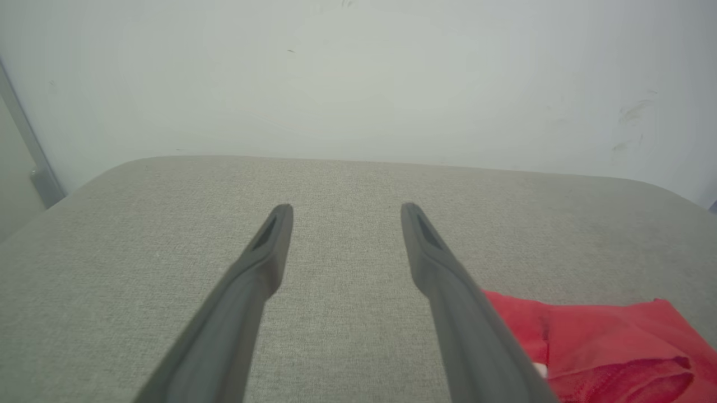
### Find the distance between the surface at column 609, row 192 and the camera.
Roughly 46.0 cm.

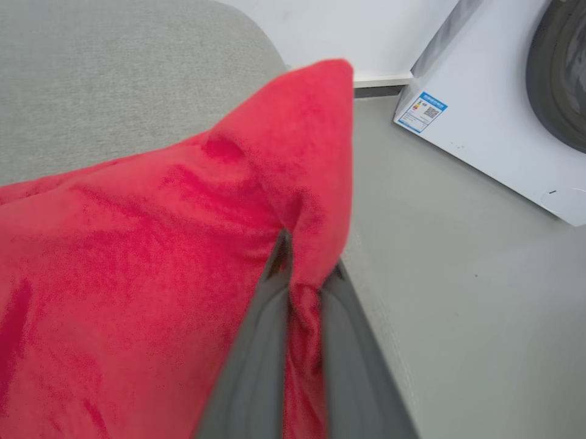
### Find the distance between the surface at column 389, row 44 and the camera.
Roughly 62.2 cm.

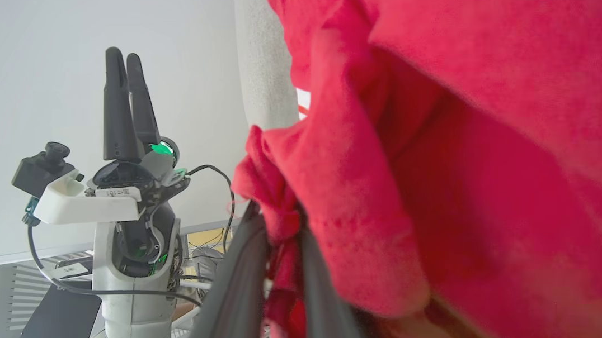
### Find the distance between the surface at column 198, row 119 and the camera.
Roughly 66.9 cm.

